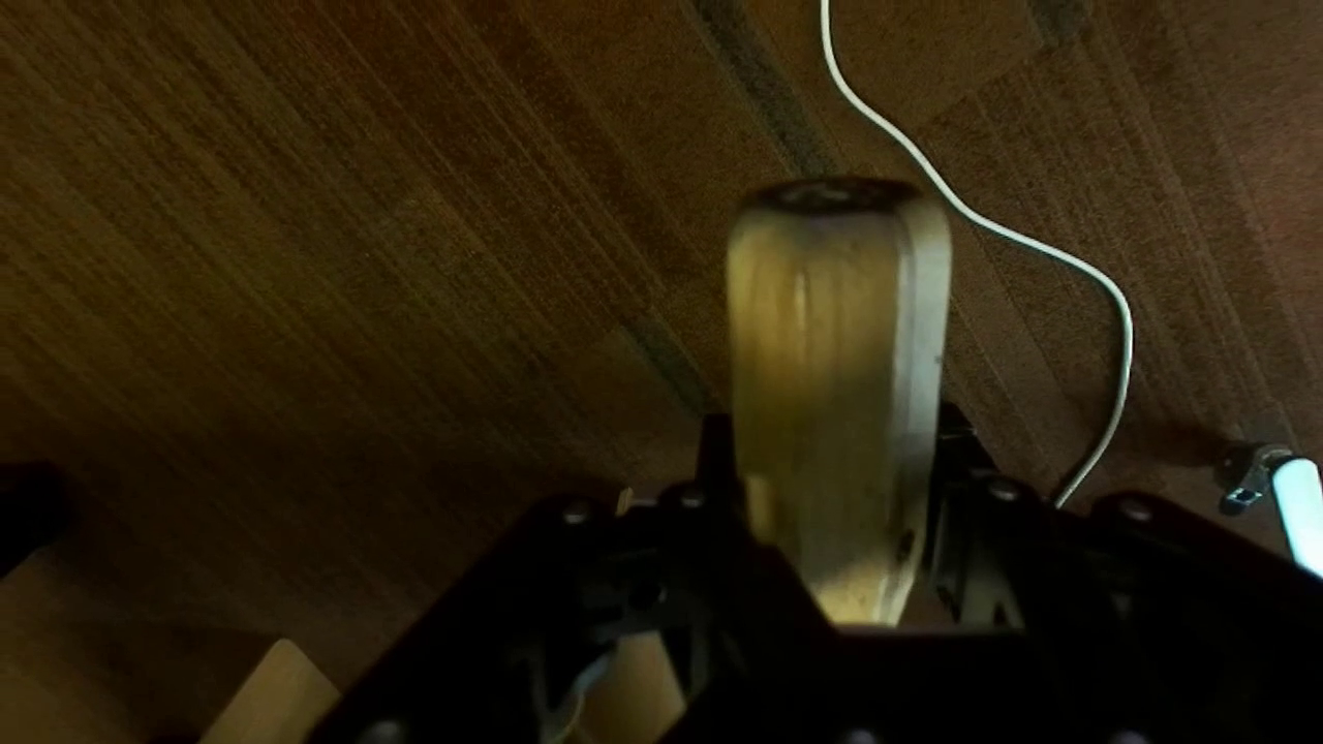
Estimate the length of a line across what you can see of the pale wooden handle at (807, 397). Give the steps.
Physical size ≈ 3.6 cm
Opposite edges: (731, 391), (937, 408)
Apparent size = √((937 − 731)² + (408 − 391)²) = 207 px
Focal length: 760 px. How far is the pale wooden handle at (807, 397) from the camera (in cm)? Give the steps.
Depth = focal length × physical size ÷ apparent size = 760 × 3.6 ÷ 207 = 13.2 cm
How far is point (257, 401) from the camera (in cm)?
109.5
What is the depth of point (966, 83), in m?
0.917
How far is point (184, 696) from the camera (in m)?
1.358
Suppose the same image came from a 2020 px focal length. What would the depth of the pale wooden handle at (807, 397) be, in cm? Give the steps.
Depth = focal length × physical size ÷ apparent size = 2020 × 3.6 ÷ 207 = 35.1 cm
